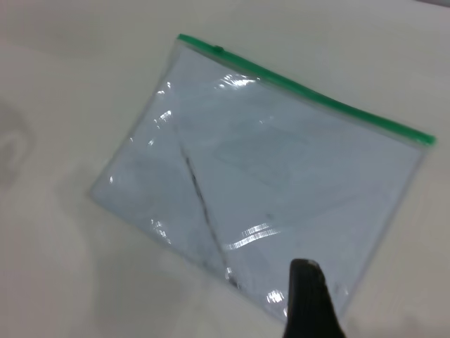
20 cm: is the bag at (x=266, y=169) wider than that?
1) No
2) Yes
2
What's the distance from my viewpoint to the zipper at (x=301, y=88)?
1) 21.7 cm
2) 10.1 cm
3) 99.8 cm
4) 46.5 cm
4
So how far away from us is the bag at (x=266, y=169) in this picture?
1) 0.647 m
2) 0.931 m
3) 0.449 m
3
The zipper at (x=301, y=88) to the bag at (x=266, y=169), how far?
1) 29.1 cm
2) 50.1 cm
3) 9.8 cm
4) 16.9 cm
3
